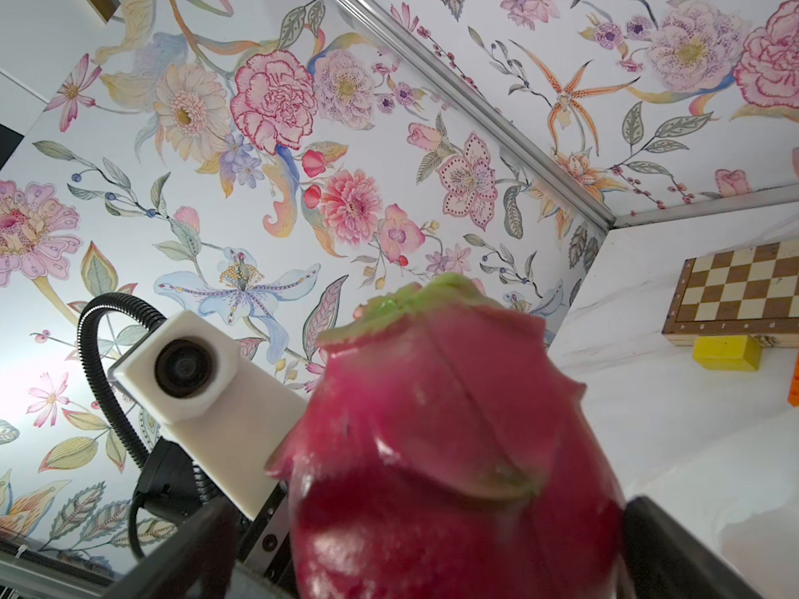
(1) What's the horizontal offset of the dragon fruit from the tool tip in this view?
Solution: 0.7 centimeters to the right
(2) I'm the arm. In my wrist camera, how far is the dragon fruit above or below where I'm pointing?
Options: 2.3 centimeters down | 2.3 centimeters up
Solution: 2.3 centimeters up
